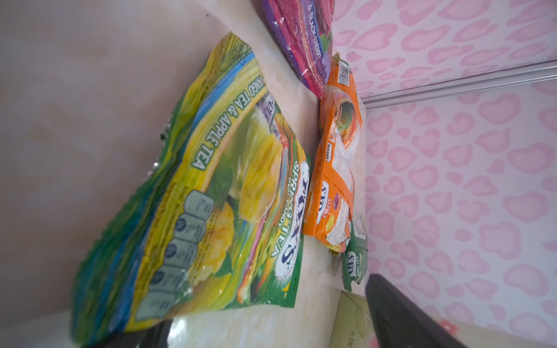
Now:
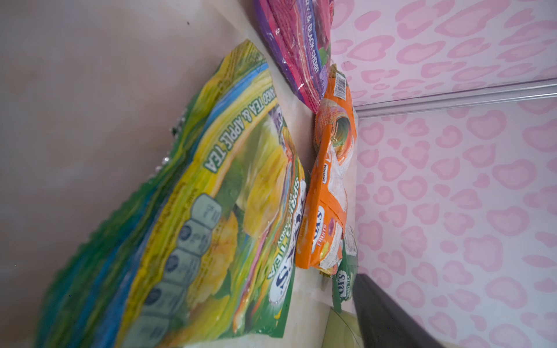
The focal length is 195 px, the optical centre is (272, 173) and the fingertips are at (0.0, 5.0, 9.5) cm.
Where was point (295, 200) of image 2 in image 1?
[296, 183]
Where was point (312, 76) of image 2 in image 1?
[315, 61]
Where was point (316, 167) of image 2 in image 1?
[320, 147]
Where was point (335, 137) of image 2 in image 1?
[339, 121]
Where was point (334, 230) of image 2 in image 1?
[339, 205]
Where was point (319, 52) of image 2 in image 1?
[321, 39]
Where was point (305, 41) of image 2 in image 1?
[307, 28]
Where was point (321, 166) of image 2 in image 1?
[324, 146]
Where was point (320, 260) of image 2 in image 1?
[327, 232]
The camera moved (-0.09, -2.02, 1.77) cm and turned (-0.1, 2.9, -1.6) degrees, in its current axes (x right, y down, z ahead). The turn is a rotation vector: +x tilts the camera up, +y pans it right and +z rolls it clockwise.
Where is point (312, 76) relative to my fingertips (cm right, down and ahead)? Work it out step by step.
Match in image 1: (315, 61)
Lens distortion: small, but non-square pixels can throw off triangulation
Depth by eye: about 17.1 cm
Right of the camera: about 3.6 cm
Down from the camera: about -8.0 cm
From the fingertips = (right, down, depth) - fingertips = (3.6, -8.0, 17.1) - (0.0, 5.0, 9.5) = (3.6, -13.0, 7.6) cm
Between the fingers? no
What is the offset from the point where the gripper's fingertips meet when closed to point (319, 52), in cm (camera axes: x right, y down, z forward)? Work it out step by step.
Match in image 1: (321, 39)
Lens distortion: small, but non-square pixels can throw off triangulation
Depth by eye: about 16.1 cm
Right of the camera: about 3.9 cm
Down from the camera: about -9.3 cm
From the fingertips = (right, down, depth) - fingertips = (3.9, -9.3, 16.1) - (0.0, 5.0, 9.5) = (3.9, -14.3, 6.6) cm
Between the fingers? no
